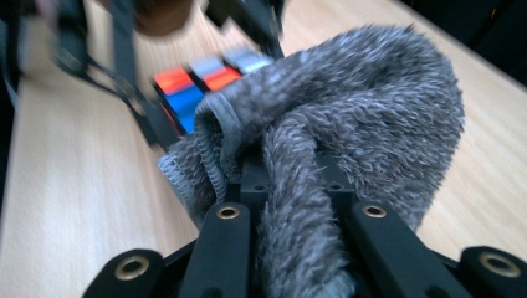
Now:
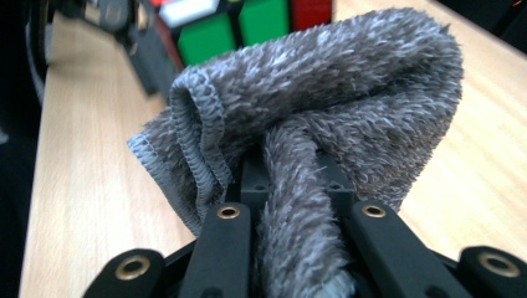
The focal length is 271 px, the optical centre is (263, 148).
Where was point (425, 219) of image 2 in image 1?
hidden
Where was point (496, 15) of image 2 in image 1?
[474, 25]
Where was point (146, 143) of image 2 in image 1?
moved
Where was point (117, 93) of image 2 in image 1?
[98, 108]
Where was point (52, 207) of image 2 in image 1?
[27, 235]
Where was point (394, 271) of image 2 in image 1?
on the gripper
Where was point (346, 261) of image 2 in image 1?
on the gripper
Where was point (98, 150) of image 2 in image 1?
[77, 171]
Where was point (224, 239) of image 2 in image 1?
on the gripper
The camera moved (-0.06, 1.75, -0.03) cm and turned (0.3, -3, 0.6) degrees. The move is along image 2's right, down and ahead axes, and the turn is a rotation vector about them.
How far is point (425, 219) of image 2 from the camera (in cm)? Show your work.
Match in image 1: hidden, so can't triangulate
Depth ≈ 20.0 cm
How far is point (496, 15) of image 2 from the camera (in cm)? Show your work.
Match in image 1: (474, 25)
Lens distortion: small
With the camera's turn undone = (474, 25) rotated by (-0.3, 3, -0.6) degrees = (496, 19)
Disparity in y = 19 - 15 = 4 px, too small to triangulate
Depth ≈ 125.4 cm
